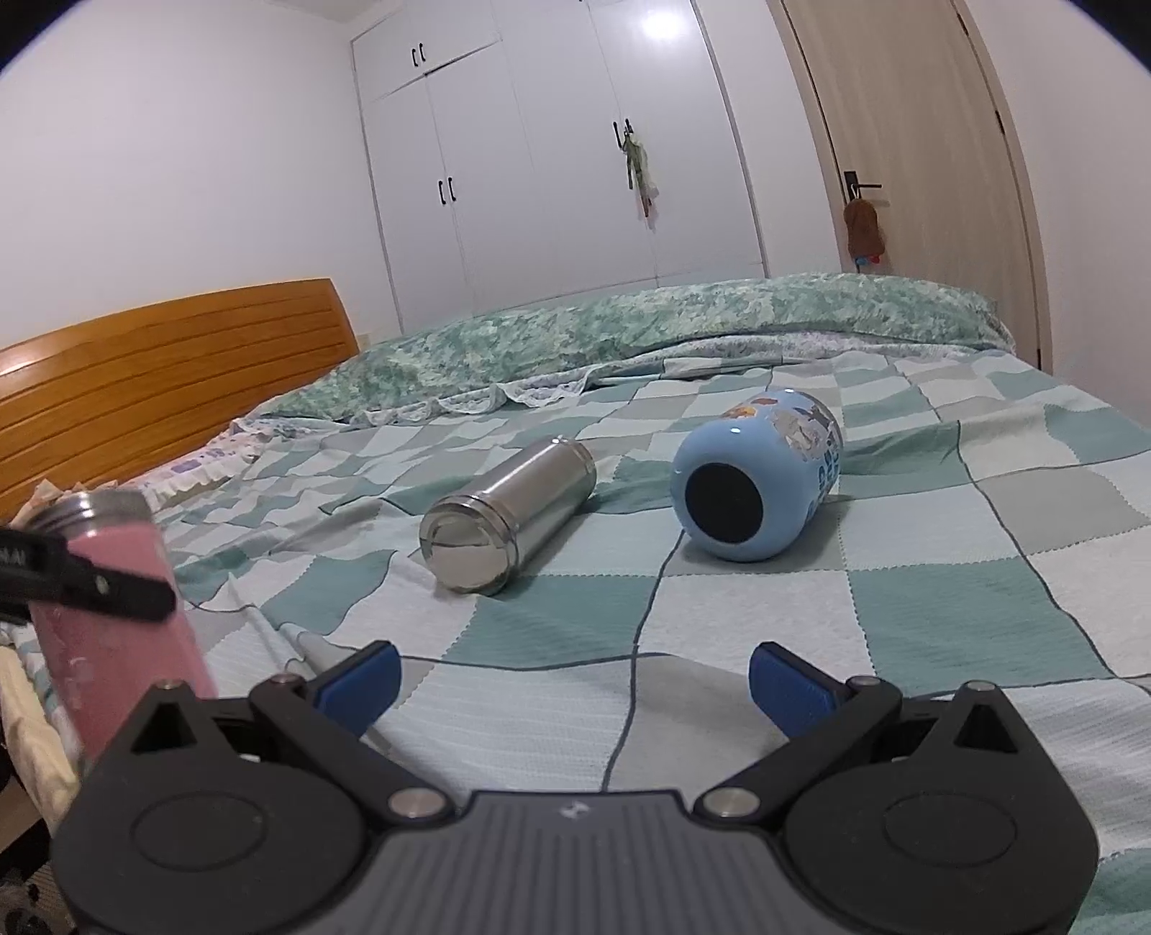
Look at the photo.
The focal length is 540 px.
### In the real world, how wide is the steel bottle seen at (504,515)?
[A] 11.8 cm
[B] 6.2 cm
B

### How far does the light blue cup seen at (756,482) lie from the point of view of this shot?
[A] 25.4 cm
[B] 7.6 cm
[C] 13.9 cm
A

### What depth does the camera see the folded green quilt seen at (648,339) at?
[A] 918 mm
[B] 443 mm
A

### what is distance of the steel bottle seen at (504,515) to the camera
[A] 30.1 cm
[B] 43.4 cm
A

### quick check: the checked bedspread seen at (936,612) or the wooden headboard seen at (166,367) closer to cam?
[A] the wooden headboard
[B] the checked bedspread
B

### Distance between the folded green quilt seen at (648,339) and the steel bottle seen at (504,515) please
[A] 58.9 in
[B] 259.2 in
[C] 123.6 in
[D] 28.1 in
D

